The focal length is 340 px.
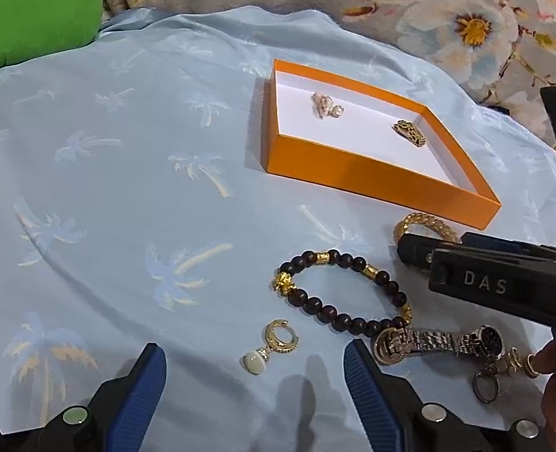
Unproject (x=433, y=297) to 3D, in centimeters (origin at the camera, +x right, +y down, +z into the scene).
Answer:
(9.6, 4.2, 19.3)

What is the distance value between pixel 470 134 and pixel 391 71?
0.148 metres

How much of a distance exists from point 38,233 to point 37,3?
40.6cm

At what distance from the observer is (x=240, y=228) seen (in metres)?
0.193

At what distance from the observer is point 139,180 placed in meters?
0.201

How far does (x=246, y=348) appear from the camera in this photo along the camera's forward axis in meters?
0.138

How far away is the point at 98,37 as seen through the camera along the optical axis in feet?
1.438

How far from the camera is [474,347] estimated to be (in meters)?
0.166

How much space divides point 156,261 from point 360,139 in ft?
0.815

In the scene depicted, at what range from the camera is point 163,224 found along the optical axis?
17.9 centimetres

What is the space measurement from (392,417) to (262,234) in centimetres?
13.3

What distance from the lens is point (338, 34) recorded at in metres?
0.444

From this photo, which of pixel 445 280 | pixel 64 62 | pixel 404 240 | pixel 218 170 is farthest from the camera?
pixel 64 62

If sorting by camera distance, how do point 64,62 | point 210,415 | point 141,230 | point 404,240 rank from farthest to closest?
1. point 64,62
2. point 404,240
3. point 141,230
4. point 210,415

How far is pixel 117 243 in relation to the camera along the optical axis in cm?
16.0

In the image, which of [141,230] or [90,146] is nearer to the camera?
[141,230]

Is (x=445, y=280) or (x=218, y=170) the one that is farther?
(x=218, y=170)

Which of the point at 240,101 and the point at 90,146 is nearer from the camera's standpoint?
the point at 90,146

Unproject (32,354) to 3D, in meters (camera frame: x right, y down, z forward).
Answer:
(-0.099, 0.050, 0.105)

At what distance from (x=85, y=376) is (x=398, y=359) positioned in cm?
13.9

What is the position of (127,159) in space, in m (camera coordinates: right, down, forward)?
(-0.100, -0.046, 0.214)

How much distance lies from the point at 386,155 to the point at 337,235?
0.151 m

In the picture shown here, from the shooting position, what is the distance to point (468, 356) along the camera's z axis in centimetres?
16.5
